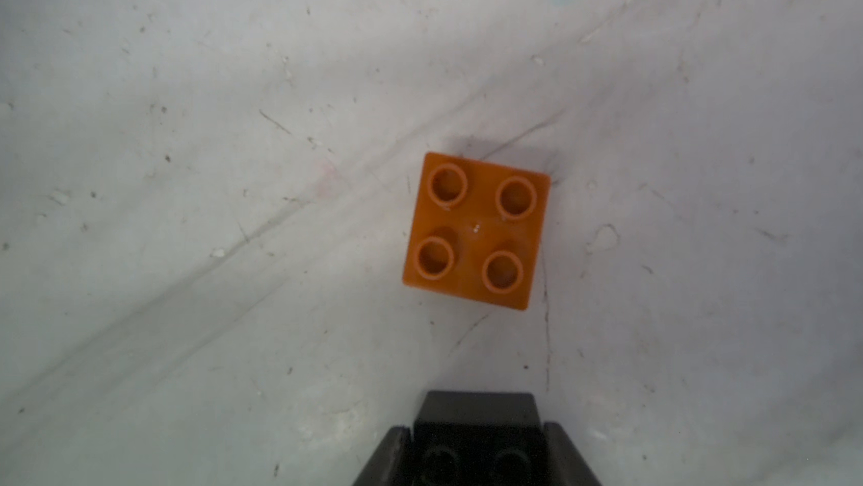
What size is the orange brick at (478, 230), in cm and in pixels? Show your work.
Real span ≈ 3.1 cm
Edge pixels: (413, 218), (539, 243)
Apparent span = √((539 − 413)² + (243 − 218)²) = 128 px
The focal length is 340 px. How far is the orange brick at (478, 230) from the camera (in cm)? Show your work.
Distance from the camera = focal length × real span ÷ apparent span = 340 × 3.1 ÷ 128 = 8.2 cm
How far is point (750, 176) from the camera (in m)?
0.099
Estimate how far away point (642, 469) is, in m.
0.100
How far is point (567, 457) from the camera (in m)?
0.078
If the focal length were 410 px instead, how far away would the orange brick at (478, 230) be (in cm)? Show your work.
Distance from the camera = focal length × real span ÷ apparent span = 410 × 3.1 ÷ 128 = 9.9 cm
